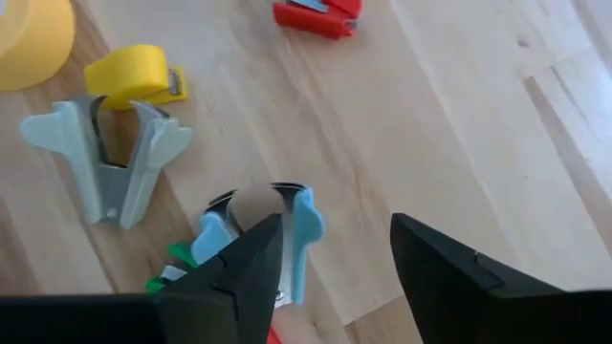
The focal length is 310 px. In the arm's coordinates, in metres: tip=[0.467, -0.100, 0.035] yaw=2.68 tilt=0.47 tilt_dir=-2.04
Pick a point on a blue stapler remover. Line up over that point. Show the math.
Blue stapler remover: pixel (305, 225)
Where the gripper would land: (335, 219)
Offset right in the image ≈ -0.014 m
Offset up in the image ≈ -0.001 m
Image right, in the arm's axes = (cos(yaw), sin(yaw)) = (cos(2.68), sin(2.68)) = (-0.895, 0.445)
Image up, in the arm's axes = (-sin(yaw), cos(yaw)) = (-0.445, -0.895)
Move = offset right · image right + offset up · image up = -0.014 · (-0.895, 0.445) + (-0.001) · (-0.445, -0.895) = (0.013, -0.005) m
New position = tip + move = (0.467, -0.100) + (0.013, -0.005) = (0.480, -0.105) m
Distance to move = √(0.013² + (-0.005)²) = 0.014 m
Lined up before the move (within 0.02 m)? 0.014 < 0.02, so yes
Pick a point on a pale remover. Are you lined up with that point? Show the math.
Pale remover: pixel (109, 163)
Where the gripper would land: (335, 219)
Offset right in the image ≈ -0.097 m
Offset up in the image ≈ 0.024 m
Image right, in the arm's axes = (cos(yaw), sin(yaw)) = (cos(2.68), sin(2.68)) = (-0.895, 0.445)
Image up, in the arm's axes = (-sin(yaw), cos(yaw)) = (-0.445, -0.895)
Move = offset right · image right + offset up · image up = -0.097 · (-0.895, 0.445) + 0.024 · (-0.445, -0.895) = (0.076, -0.065) m
New position = tip + move = (0.467, -0.100) + (0.076, -0.065) = (0.543, -0.165) m
Distance to move = √(0.076² + (-0.065)²) = 0.100 m
Lined up (within 0.02 m)? 0.100 ≥ 0.02, so no
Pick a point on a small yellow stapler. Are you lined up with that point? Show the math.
Small yellow stapler: pixel (134, 78)
Where the gripper would land: (335, 219)
Offset right in the image ≈ -0.084 m
Offset up in the image ≈ 0.058 m
Image right, in the arm's axes = (cos(yaw), sin(yaw)) = (cos(2.68), sin(2.68)) = (-0.895, 0.445)
Image up, in the arm's axes = (-sin(yaw), cos(yaw)) = (-0.445, -0.895)
Move = offset right · image right + offset up · image up = -0.084 · (-0.895, 0.445) + 0.058 · (-0.445, -0.895) = (0.049, -0.089) m
New position = tip + move = (0.467, -0.100) + (0.049, -0.089) = (0.516, -0.189) m
Distance to move = √(0.049² + (-0.089)²) = 0.102 m
Lined up (within 0.02 m)? 0.102 ≥ 0.02, so no
